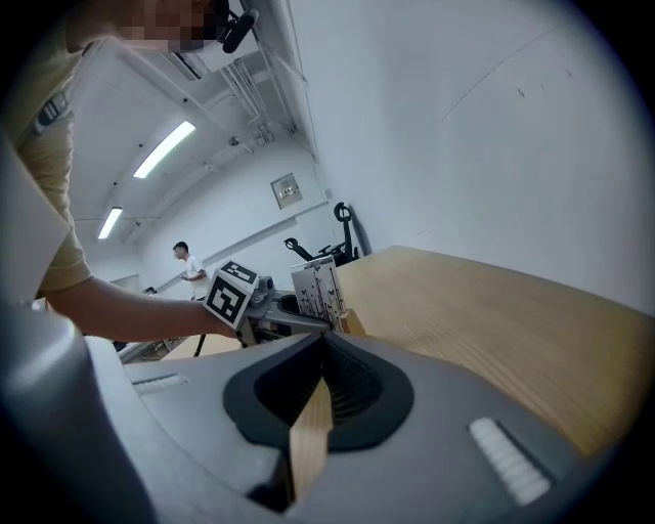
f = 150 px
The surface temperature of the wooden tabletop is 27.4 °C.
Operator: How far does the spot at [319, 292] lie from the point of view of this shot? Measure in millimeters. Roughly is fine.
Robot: 208
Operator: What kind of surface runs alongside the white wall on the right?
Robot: A light wood-coloured tabletop
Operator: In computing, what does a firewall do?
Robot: A firewall monitors network traffic and blocks connections that its rules don't allow.
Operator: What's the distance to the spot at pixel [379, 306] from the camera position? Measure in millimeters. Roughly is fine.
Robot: 266
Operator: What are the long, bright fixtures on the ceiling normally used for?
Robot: They are normally used to light up a room.
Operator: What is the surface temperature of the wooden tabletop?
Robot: The surface temperature of the wooden tabletop is 27.4 °C.
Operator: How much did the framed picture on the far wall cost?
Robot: The photo can't show what it cost, so I can't tell.
